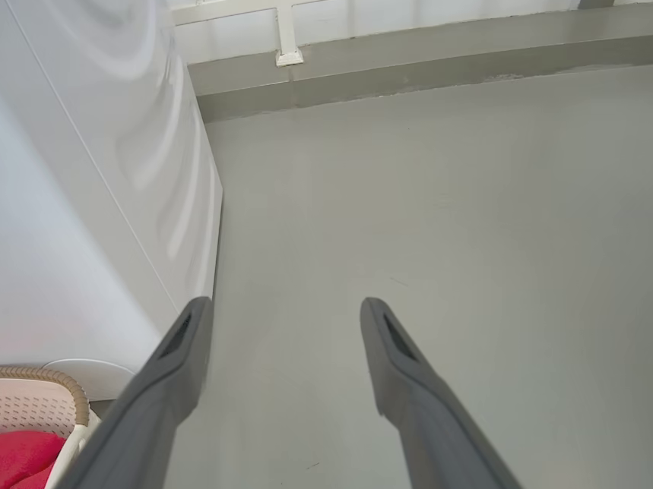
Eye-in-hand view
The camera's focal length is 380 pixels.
> Where along the depth axis is pixel [331, 333], counting from the camera (cm)? Round it. Reply in plain English.
I'd estimate 50 centimeters.
> Pixel [613, 279] and pixel [145, 322]: which one is nearer to the camera? Reply in plain English.
That would be pixel [145, 322].
> How far is pixel [337, 367] from me, looking through this camera (cm)? Round it. Reply in plain English.
The depth is 47 centimeters.
> closest to cam between pixel [299, 317] and pixel [369, 216]? Reply in plain English.
Going with pixel [299, 317].
> Can you tell how far pixel [14, 427] is from the camera (cm)? Round it. Reply in plain English.
Pixel [14, 427] sits about 38 centimeters away.
> Using depth, how far is pixel [299, 317] from pixel [145, 322] (cm)? Round it. Reply in plain English.
Around 24 centimeters.
> What distance is there between pixel [613, 279] and pixel [14, 427] (cm)? Round it. Reply in plain English.
78 centimeters or so.
